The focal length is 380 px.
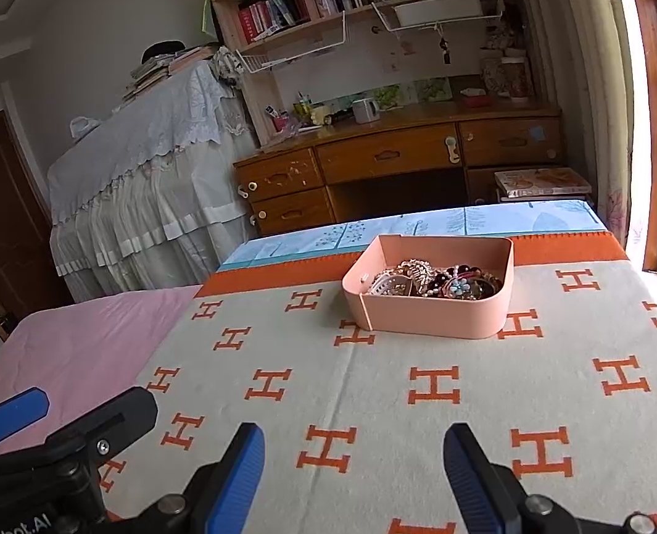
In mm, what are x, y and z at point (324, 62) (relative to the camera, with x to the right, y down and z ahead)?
(-35, -969, 1593)

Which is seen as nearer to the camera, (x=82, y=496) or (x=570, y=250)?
(x=82, y=496)

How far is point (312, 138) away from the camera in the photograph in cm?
133.2

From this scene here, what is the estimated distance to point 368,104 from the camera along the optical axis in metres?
1.276

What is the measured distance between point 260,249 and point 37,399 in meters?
0.561

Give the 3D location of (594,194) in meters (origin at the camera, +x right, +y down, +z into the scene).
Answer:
(0.703, -0.229, 0.823)

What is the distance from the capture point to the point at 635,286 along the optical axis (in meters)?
0.323

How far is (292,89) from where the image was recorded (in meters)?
1.698

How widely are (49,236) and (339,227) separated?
129.56 inches

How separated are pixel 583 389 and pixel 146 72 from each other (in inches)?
78.34

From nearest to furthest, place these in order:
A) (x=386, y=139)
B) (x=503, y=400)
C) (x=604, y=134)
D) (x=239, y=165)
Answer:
(x=503, y=400), (x=604, y=134), (x=386, y=139), (x=239, y=165)

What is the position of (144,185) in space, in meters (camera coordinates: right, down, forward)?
(-0.835, -0.397, 1.551)

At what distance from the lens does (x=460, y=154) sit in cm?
113.7

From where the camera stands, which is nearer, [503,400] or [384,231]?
[503,400]

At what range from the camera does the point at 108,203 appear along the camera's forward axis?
1671mm

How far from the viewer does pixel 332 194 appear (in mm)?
1397

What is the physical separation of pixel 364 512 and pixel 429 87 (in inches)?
66.32

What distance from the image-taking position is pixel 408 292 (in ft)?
1.296

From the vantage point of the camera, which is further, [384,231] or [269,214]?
[269,214]

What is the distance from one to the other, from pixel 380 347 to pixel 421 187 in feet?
4.260

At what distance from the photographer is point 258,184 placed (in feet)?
4.705

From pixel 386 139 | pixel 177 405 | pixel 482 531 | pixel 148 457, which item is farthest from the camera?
pixel 386 139

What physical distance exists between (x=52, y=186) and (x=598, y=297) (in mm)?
2748
